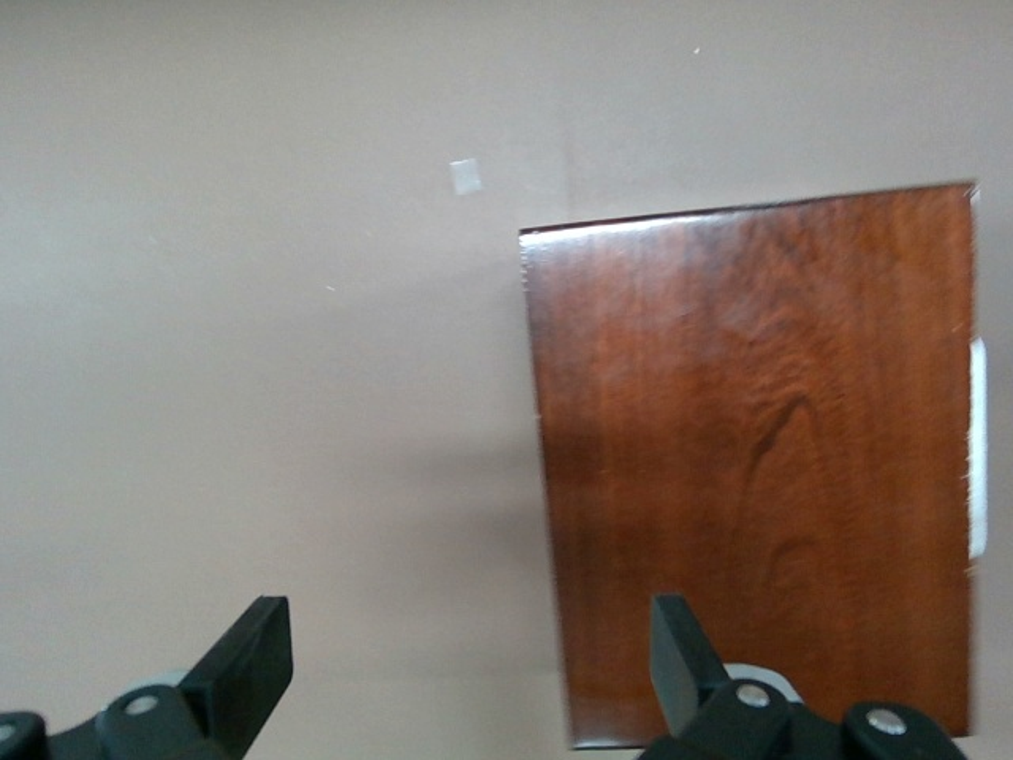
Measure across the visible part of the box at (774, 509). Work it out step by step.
Real size ≈ 29.4 cm
Opposite edges: (746, 208), (790, 678)
Size in pixels = √((790 − 746)² + (678 − 208)²) = 472 px
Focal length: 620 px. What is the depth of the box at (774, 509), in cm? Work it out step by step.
Depth = focal length × real size ÷ size in pixels = 620 × 29.4 ÷ 472 = 38.6 cm
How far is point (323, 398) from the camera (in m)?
0.605
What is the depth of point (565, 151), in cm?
55.1
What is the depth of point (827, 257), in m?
0.348
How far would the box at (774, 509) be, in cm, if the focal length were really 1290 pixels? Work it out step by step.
Depth = focal length × real size ÷ size in pixels = 1290 × 29.4 ÷ 472 = 80.4 cm
